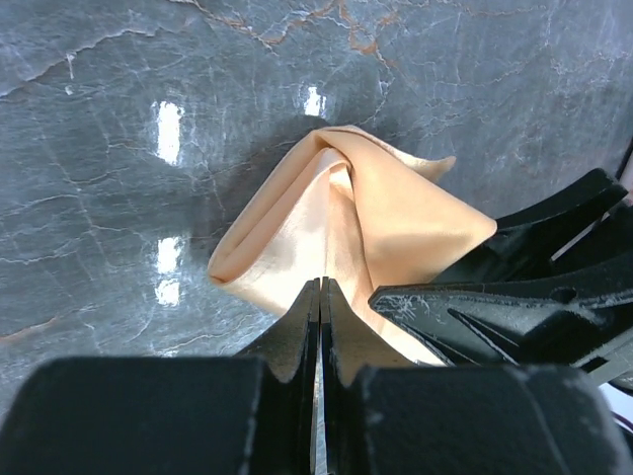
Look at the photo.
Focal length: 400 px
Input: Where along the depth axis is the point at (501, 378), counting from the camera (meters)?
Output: 0.033 meters
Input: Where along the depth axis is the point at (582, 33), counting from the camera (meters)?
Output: 0.274 meters
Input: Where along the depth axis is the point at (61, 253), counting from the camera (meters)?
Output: 0.136 meters
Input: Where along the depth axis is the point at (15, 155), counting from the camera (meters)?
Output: 0.119 meters
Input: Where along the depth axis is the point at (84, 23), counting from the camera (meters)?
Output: 0.116 meters
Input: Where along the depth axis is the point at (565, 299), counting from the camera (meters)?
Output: 0.151 meters
